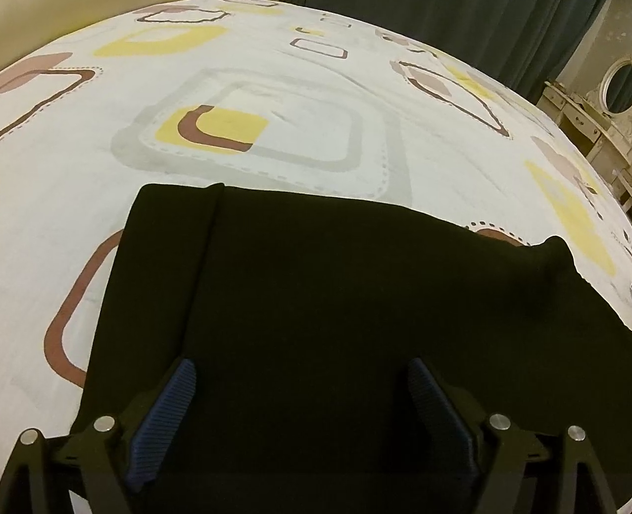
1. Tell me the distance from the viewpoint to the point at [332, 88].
333 mm
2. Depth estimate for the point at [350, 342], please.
124 mm
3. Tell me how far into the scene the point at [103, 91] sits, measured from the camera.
240 mm
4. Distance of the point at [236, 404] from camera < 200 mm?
yep
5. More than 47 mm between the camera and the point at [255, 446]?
yep
